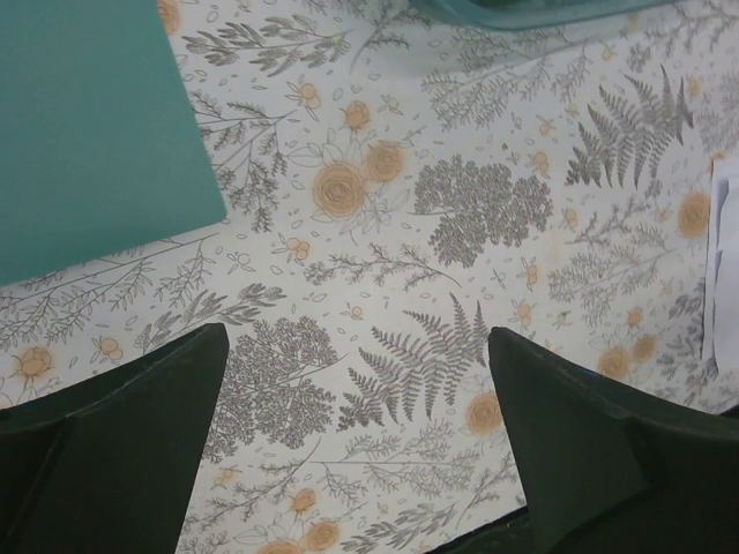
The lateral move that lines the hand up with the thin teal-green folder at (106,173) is 16.1 cm to the left.
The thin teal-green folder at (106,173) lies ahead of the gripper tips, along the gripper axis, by 15.3 cm.
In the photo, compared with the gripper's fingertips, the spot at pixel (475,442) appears lower.
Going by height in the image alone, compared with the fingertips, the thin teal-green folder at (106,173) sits higher.
